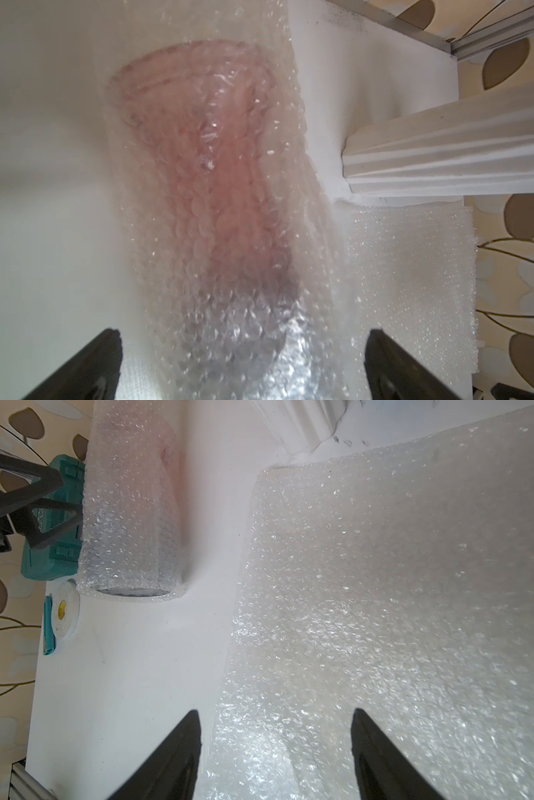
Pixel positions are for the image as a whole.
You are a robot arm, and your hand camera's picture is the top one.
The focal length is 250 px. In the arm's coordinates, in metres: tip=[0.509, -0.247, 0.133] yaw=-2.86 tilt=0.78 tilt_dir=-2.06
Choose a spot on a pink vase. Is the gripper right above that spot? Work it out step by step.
Pink vase: pixel (208, 154)
Where the gripper would land: (216, 320)
Offset right in the image ≈ -0.008 m
Offset up in the image ≈ 0.070 m
Image right, in the arm's axes = (cos(yaw), sin(yaw)) = (cos(-2.86), sin(-2.86)) = (-0.961, -0.278)
Image up, in the arm's axes = (-sin(yaw), cos(yaw)) = (0.278, -0.961)
Move = offset right × image right + offset up × image up = -0.008 × (-0.961, -0.278) + 0.070 × (0.278, -0.961) = (0.027, -0.065) m
Target = tip + move = (0.509, -0.247) + (0.027, -0.065) = (0.536, -0.312) m
Length of the move = √(0.027² + (-0.065)²) = 0.070 m
Lined up (within 0.02 m)? 0.070 ≥ 0.02, so no
